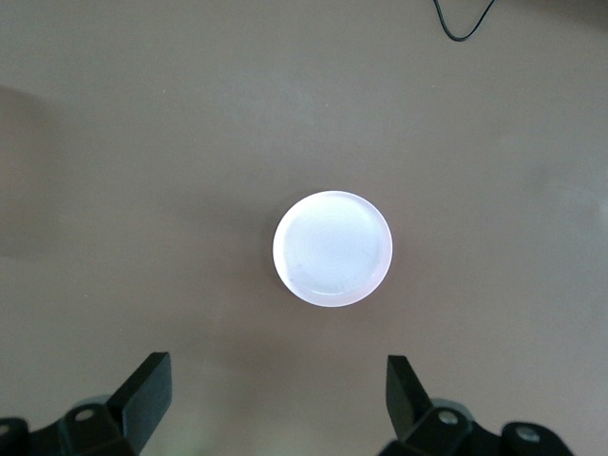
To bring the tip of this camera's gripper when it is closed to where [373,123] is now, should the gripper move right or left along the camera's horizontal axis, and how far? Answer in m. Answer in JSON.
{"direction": "right", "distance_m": 0.113}

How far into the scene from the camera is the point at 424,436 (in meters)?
0.097

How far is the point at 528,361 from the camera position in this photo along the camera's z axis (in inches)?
24.97

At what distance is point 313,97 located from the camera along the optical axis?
0.546 meters

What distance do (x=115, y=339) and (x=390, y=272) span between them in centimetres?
47.4

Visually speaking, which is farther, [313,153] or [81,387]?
[81,387]

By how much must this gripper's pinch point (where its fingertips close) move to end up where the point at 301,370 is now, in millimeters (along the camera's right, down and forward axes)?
(3, 182, 467)

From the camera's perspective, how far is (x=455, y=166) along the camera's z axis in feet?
1.866

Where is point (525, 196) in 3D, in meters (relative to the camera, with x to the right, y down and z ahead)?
(0.348, -0.053, 0.579)

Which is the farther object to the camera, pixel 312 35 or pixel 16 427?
pixel 312 35

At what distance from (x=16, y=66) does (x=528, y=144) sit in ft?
2.540

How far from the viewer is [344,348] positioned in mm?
624

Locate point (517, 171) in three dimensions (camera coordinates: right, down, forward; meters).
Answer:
(0.330, -0.091, 0.572)

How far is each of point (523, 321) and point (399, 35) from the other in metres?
0.506

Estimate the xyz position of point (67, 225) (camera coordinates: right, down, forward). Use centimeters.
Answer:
(-37.8, -0.6, 57.7)

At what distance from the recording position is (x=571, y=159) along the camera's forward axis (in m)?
0.569

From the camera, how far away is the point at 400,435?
12.7 cm

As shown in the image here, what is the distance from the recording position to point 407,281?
0.603 m

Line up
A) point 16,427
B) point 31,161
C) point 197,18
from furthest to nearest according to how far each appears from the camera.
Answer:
point 31,161 → point 197,18 → point 16,427

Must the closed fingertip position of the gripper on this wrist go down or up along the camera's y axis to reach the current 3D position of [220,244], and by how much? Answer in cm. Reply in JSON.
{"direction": "up", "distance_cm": 3.6}

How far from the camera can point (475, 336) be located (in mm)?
624

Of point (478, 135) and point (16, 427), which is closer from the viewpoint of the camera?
point (16, 427)

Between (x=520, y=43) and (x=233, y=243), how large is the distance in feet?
1.726

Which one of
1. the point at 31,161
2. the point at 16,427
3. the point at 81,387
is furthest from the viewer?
the point at 81,387

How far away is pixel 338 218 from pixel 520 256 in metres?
0.307

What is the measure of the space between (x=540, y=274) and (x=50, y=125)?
0.808m

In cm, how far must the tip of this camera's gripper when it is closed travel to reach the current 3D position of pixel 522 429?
9.6
